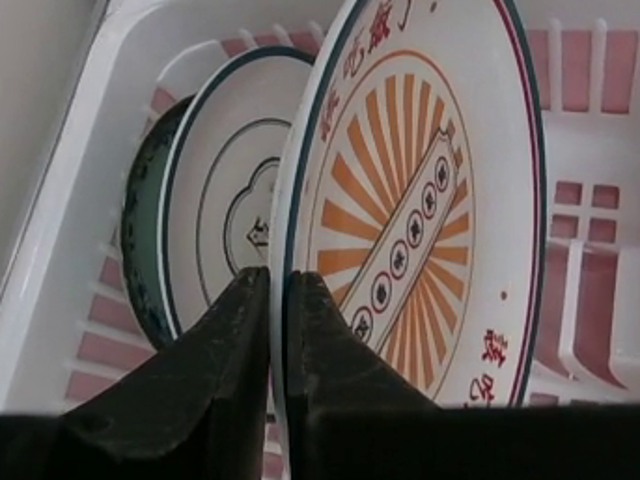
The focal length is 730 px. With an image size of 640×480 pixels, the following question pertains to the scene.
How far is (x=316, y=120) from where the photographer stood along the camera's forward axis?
0.14 metres

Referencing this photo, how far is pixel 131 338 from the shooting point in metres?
0.40

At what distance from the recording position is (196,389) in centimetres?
8.6

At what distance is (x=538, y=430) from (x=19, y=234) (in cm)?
60.0

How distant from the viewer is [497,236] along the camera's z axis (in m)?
0.25

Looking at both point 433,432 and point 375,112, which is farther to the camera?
point 375,112

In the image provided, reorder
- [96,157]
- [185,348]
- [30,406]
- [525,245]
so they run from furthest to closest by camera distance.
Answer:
[96,157] → [30,406] → [525,245] → [185,348]

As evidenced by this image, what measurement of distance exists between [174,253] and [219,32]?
0.15 metres

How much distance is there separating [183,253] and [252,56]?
0.09 m

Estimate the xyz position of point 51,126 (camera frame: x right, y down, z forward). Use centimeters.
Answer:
(-22.8, -9.6, 60.9)

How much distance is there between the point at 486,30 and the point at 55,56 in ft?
1.61

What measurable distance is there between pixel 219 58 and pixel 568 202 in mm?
212

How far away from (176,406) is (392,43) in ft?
0.41

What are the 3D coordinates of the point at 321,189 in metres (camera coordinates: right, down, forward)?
(0.000, -0.011, 0.161)

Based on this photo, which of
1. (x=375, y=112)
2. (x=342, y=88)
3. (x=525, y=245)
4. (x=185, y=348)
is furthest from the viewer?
(x=525, y=245)

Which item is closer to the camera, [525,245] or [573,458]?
[573,458]

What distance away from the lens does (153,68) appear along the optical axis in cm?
39.3

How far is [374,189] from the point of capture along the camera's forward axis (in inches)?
7.21

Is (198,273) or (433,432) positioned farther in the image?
(198,273)

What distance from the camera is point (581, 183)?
1.347ft

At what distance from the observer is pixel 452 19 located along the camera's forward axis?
20.1 centimetres

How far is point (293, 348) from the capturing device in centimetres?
10.1

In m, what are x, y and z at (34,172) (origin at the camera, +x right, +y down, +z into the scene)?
(-0.236, -0.056, 0.596)
